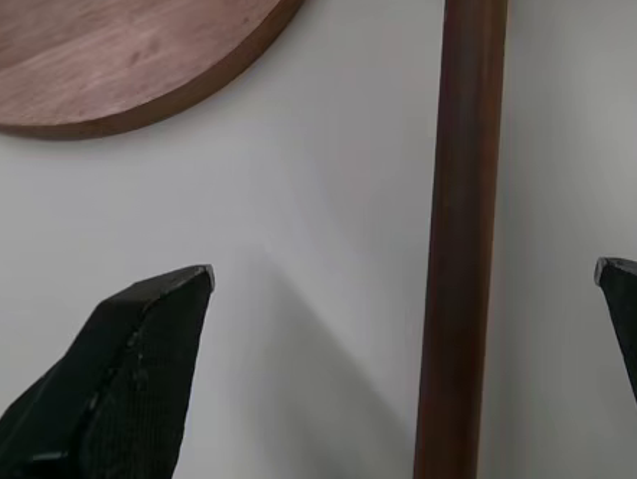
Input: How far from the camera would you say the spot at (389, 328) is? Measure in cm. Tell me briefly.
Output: Maybe 13.9 cm.
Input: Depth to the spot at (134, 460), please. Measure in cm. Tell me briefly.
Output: About 6.9 cm.
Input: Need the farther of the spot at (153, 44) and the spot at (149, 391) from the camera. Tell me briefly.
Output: The spot at (153, 44) is more distant.
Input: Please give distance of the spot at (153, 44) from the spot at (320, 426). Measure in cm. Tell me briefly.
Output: Around 10.8 cm.
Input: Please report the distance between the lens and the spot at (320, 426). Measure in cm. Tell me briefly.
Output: It's roughly 13.5 cm from the lens.
